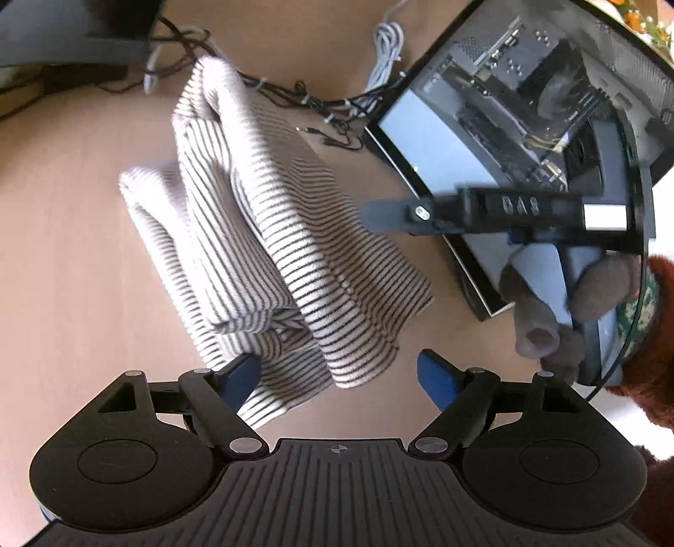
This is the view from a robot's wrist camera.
How far away from the viewer does the spot at 166,338 sit in inches? A rough figure will do. Say it as you would aloud.
Answer: six inches
distance camera the spot at 309,56
(in inches) A rough figure will do. Say it as you would aloud.
Answer: thirteen inches
is the spot at 173,84 behind the spot at 136,297 depth-wise
Return a boolean.
Answer: true
does the camera sit more than 4 inches from the spot at 94,204
Return a boolean.
Answer: true
Quick check: how far is the spot at 309,56 from the spot at 243,31 in inches? A rough figure will do. Say it as you would aloud.
Answer: four inches
Taking depth into account, what's the distance between the spot at 94,204 and the spot at 166,338 in inches? A rough figure will do. Say it as you would aloud.
Answer: four inches
Please report the distance between the lens and the spot at 242,27. (in inches) A rough figure will do. Say it as you would aloud.
Answer: eleven inches
